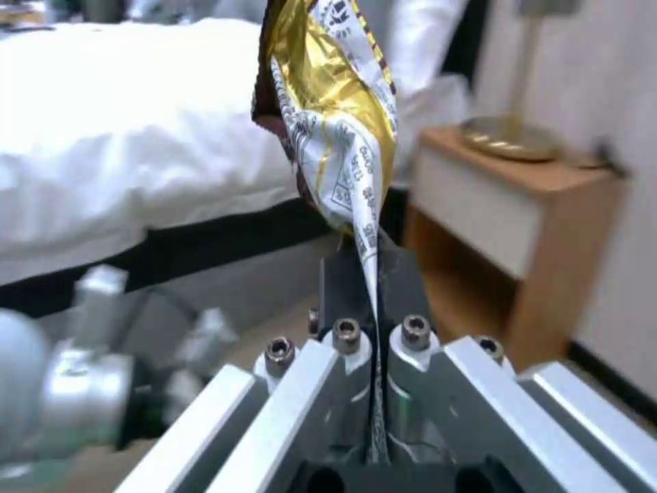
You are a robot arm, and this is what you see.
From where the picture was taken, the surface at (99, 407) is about 29.4 centimetres away.
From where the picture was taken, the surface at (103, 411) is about 29.6 centimetres away.
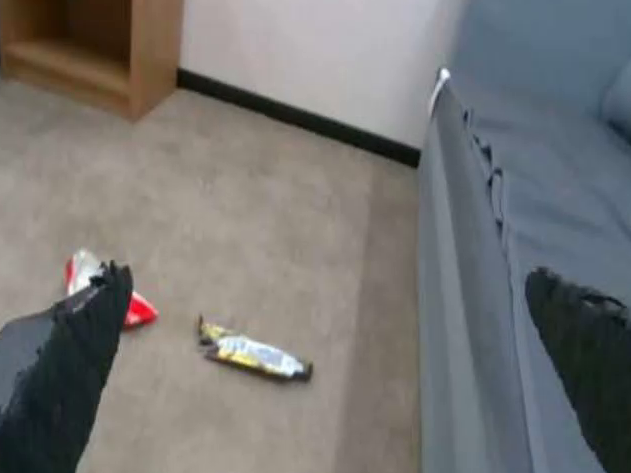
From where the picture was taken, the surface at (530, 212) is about 63.3 centimetres away.
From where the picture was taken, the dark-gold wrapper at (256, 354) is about 78.1 centimetres away.
